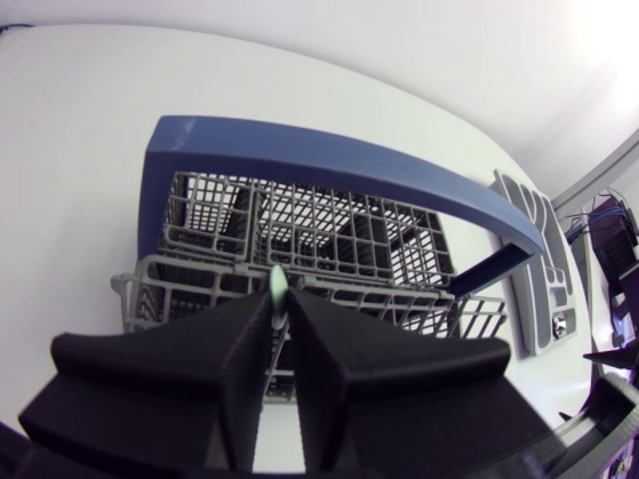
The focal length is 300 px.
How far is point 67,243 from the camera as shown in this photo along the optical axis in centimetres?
21.3

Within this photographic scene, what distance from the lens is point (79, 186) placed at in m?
0.24

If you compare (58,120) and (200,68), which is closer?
(58,120)

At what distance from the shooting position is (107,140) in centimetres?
27.3

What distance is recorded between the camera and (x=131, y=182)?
269 millimetres

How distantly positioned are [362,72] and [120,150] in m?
0.52

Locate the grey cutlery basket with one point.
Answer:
(314,240)

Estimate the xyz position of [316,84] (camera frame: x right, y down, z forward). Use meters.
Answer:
(0.001, -0.269, 0.480)

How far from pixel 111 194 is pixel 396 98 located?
56.7cm

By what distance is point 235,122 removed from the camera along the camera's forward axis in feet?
0.27

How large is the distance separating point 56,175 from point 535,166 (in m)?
1.36

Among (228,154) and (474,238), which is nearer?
(228,154)

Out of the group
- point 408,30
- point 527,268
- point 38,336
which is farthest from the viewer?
point 408,30

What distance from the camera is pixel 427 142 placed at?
0.55 m

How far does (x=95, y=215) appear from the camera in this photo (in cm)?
23.7

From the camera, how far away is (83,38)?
1.035 ft

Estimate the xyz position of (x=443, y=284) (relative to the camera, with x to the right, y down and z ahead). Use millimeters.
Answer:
(97, 36, 221)

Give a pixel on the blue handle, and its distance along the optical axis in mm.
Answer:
(327, 148), 89 mm

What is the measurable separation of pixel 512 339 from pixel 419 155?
363 mm
